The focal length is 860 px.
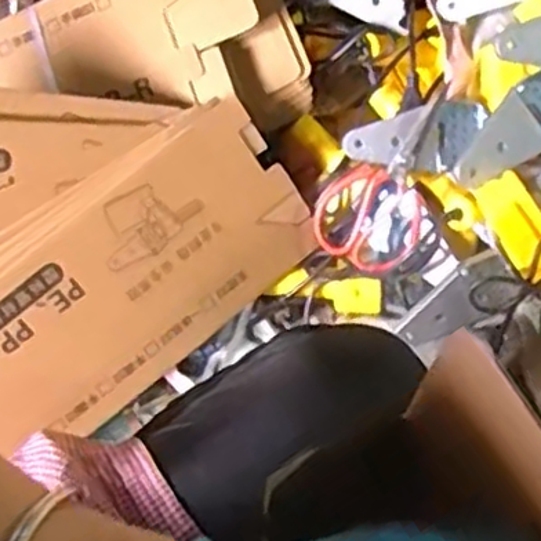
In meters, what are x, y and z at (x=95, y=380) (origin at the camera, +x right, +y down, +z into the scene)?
(-0.176, 0.110, 0.864)

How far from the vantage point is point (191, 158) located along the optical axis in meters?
0.832

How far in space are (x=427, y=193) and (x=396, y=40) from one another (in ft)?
0.541

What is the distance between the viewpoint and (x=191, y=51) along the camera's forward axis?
2.880 feet

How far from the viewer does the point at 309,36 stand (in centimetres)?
96.3

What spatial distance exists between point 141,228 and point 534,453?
0.623 meters

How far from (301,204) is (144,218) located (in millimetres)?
168

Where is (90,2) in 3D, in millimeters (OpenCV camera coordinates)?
(-190, -284, 895)

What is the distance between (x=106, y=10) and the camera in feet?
2.932

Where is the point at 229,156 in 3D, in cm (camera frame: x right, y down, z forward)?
(-4.0, -11.2, 84.4)

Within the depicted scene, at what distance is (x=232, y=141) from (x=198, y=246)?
0.362 ft

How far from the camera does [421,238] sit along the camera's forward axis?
34.82 inches

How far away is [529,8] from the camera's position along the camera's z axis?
789mm

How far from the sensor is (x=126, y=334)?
0.860 meters

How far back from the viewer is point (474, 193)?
828mm

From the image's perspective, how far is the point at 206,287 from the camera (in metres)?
0.882

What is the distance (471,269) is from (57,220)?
0.400 meters

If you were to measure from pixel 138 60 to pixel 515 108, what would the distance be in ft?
1.241
